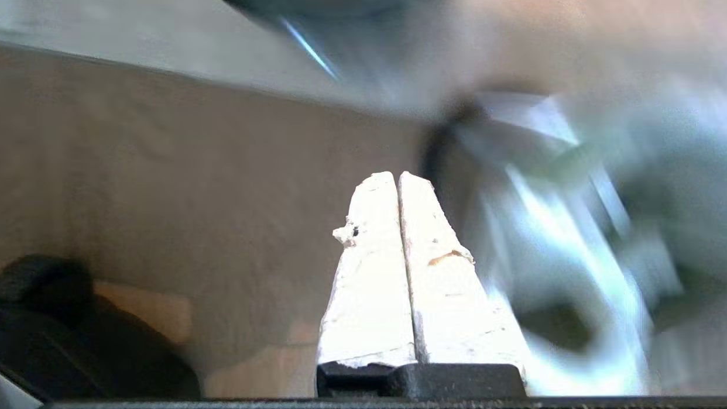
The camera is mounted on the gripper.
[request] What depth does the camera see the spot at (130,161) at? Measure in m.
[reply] The spot at (130,161) sits about 0.603 metres away.
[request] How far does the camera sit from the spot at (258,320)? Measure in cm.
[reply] The camera is 65.3 centimetres from the spot at (258,320).
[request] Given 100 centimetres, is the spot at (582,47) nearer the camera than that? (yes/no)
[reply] yes
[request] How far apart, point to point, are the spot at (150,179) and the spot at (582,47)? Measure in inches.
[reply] About 26.8 inches, straight-line.
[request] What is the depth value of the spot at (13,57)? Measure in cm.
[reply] It's roughly 57.8 centimetres from the lens.
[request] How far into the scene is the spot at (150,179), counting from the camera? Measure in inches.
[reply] Its depth is about 23.9 inches.
